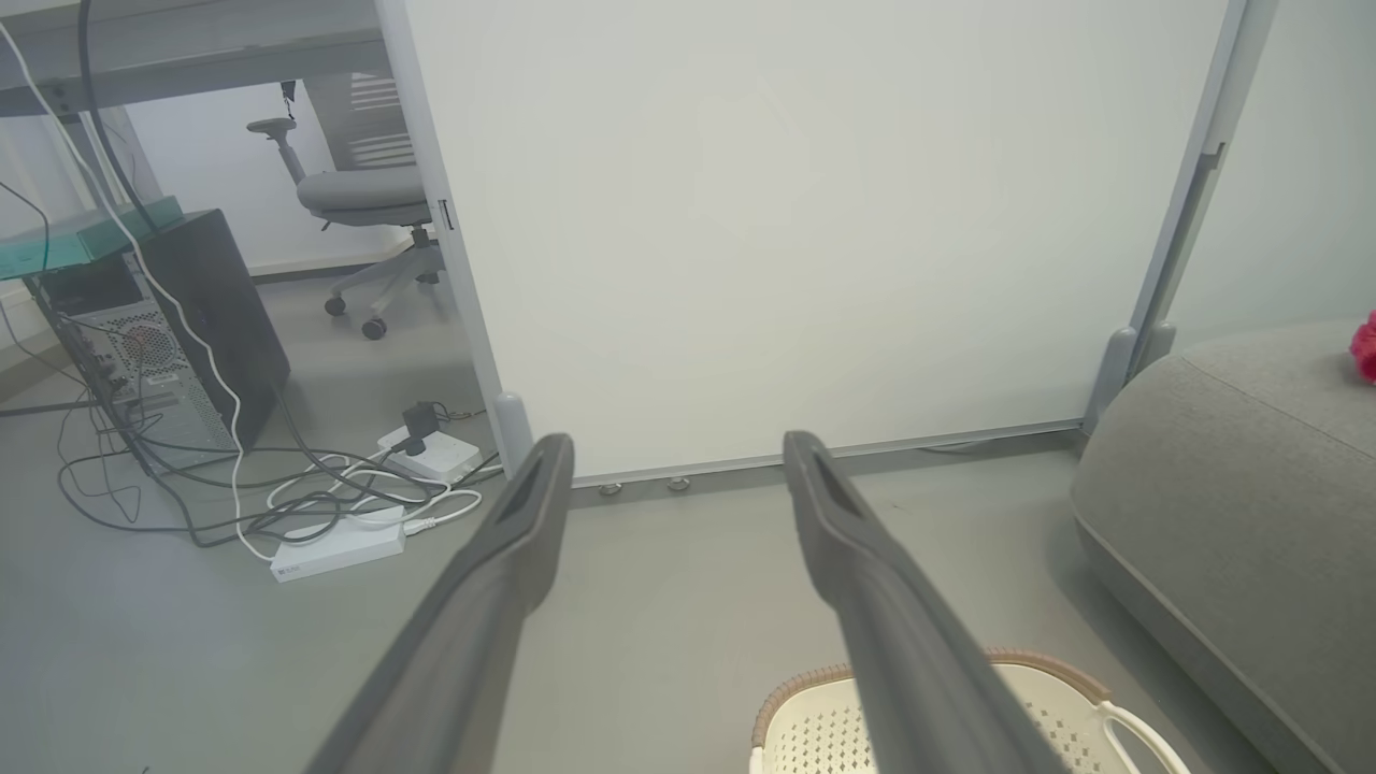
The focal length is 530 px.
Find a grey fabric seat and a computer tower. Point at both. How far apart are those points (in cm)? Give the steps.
Grey fabric seat: at (1226, 482), depth ~ 45.1 cm
Computer tower: at (141, 361), depth ~ 97.8 cm
Difference across the image ~ 157.0 cm
Depth difference = 97.8 - 45.1 = 52.7 cm
Distance = sqrt(difference across the image**2 + depth difference**2) = sqrt(157.0**2 + 52.7**2) = 165.6 cm
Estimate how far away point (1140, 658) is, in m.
0.595
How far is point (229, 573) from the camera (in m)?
0.818
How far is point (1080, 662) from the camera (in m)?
0.599
